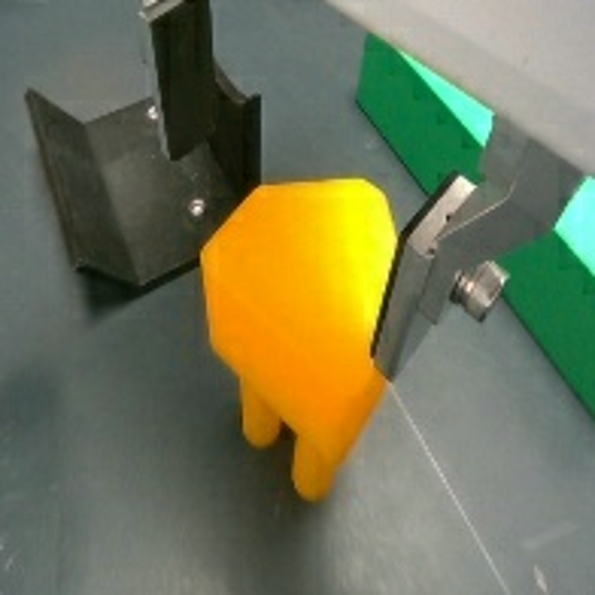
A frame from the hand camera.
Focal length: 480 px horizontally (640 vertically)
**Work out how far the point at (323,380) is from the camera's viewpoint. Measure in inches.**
5.5 in

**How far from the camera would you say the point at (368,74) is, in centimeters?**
33.3 cm

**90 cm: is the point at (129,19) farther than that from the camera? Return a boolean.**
False

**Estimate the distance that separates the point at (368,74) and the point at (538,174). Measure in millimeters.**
263 mm

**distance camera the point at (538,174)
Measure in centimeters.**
8.9 cm

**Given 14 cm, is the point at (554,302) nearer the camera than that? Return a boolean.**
False

